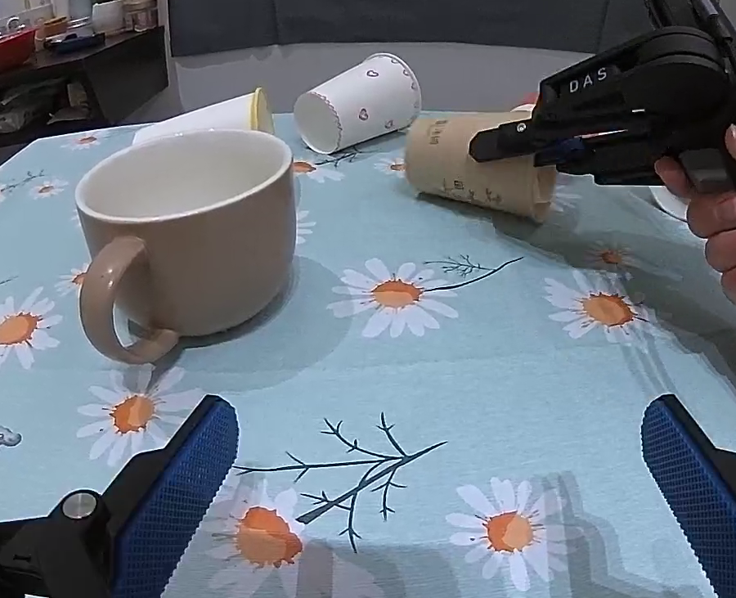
Is the beige mug less than 36 cm away from where the picture was taken? Yes or no?
Answer: yes
What's the spatial distance between the point at (146, 340) and the point at (408, 398)?
Answer: about 10.7 cm
Where in the image can you see the daisy tablecloth?
Answer: (439, 365)
